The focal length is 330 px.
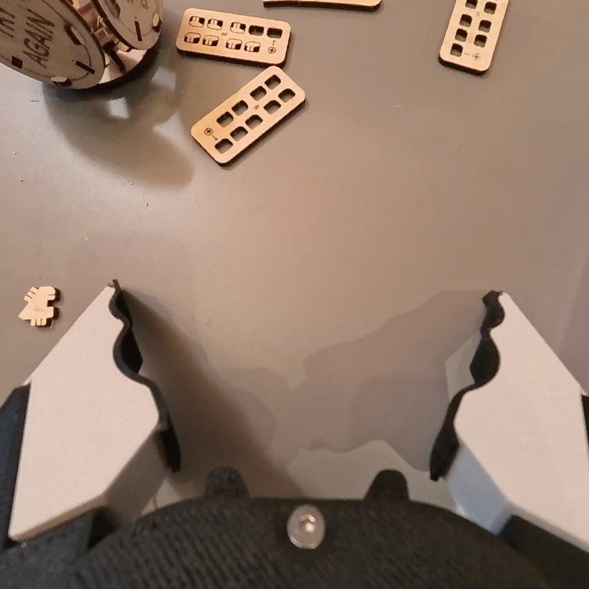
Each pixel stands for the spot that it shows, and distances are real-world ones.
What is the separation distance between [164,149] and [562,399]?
0.575 feet

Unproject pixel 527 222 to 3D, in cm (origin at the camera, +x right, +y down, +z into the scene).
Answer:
(10.7, -3.3, 14.4)

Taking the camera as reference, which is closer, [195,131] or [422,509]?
[422,509]

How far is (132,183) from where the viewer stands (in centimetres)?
15.4

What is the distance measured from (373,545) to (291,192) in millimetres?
135

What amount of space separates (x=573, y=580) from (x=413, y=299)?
10.3cm

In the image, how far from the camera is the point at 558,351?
13.2 cm

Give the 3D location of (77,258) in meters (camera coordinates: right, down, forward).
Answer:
(-0.094, -0.016, 0.148)

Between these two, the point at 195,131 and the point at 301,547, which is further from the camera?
the point at 195,131

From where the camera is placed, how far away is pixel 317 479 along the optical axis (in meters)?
0.126

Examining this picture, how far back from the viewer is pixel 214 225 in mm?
149

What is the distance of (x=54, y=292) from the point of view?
143 millimetres

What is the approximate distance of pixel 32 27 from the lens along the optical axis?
0.124m

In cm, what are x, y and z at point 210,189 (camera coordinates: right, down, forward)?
(-3.8, -4.8, 15.3)

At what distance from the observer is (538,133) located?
152mm

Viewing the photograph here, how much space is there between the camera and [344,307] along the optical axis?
0.140 meters

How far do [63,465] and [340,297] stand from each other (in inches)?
4.13

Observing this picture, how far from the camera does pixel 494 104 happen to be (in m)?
0.156

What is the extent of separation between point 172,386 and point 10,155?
133 mm

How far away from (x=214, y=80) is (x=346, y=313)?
13.1cm
